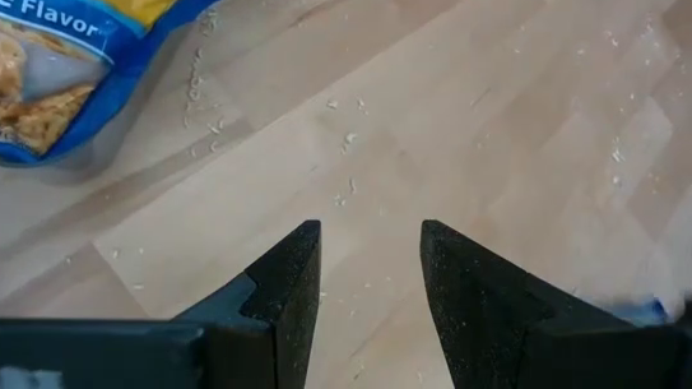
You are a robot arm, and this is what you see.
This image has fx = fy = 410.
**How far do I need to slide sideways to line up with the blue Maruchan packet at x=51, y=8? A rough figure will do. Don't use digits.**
twelve centimetres left

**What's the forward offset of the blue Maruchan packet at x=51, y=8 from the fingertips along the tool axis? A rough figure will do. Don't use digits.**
eight centimetres

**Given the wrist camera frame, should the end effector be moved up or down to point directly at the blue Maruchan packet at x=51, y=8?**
up

